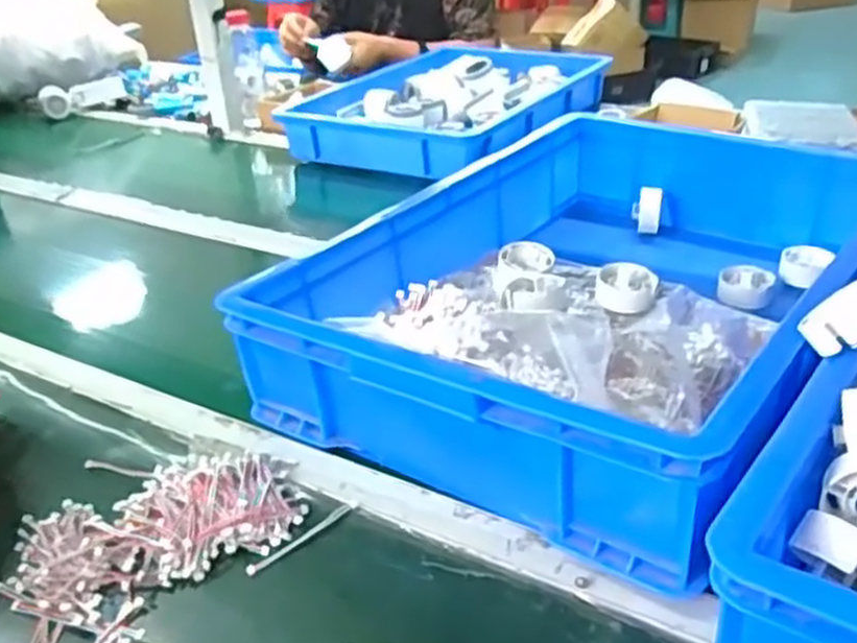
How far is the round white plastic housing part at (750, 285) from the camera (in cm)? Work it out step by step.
Opposite edges: (716, 285), (777, 285)
True span: about 6.4 cm
Apparent span = 777 - 716 = 61 px
Focal length: about 820 px
Depth = focal length * true span / apparent span = 820 * 6.4 / 61 = 86.0 cm
